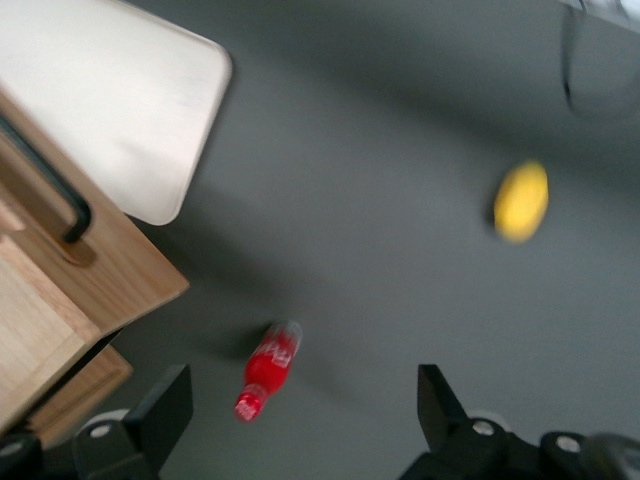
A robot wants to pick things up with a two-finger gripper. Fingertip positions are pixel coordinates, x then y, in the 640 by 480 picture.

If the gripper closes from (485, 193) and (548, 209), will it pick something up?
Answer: Yes

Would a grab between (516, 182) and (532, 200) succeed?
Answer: No

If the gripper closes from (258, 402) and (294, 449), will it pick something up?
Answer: No

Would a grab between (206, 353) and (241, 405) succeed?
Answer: No

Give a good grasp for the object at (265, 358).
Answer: [[243, 364], [282, 411]]

